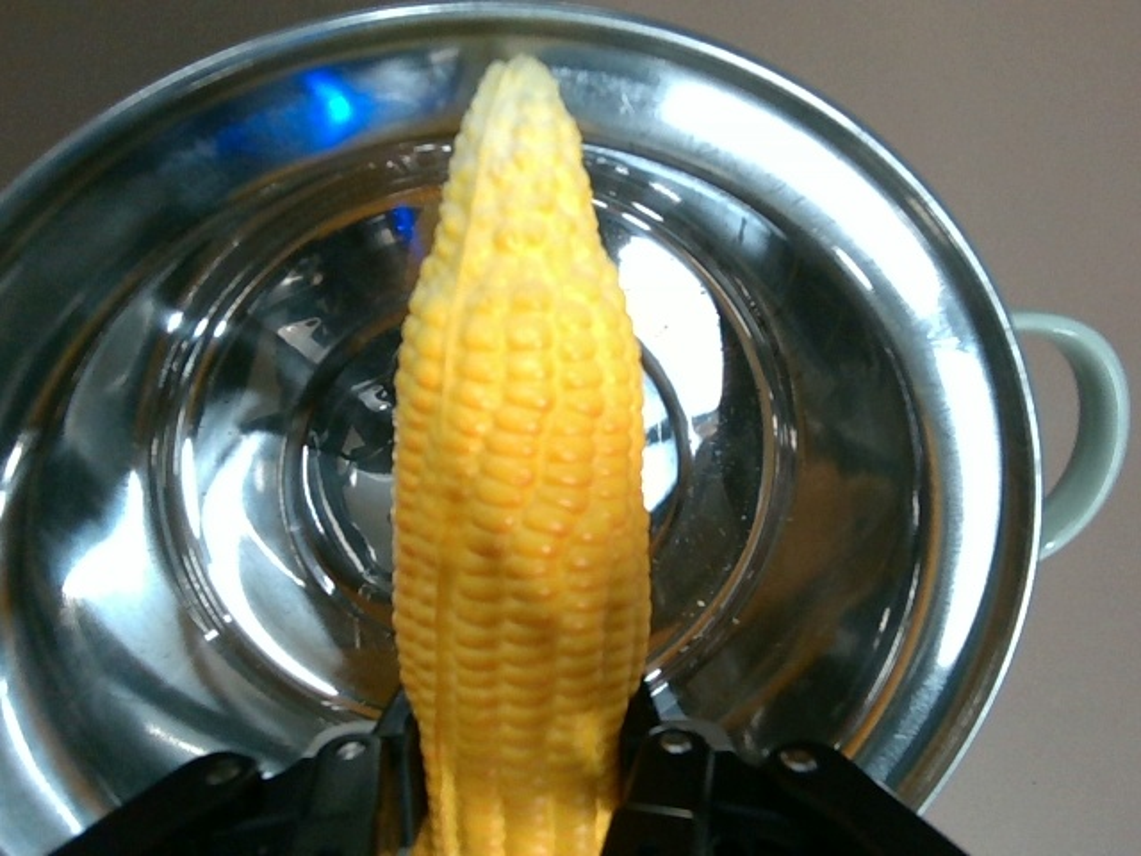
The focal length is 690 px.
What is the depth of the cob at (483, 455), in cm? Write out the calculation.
Physical size ~ 4.1 cm
Opposite edges: (394, 455), (642, 455)
Size in the image = 642 - 394 = 248 px
Depth = focal length * physical size / size in the image = 690 * 4.1 / 248 = 11.4 cm
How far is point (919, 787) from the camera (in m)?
0.17
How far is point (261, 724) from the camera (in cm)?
18.9
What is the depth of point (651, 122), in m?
0.13
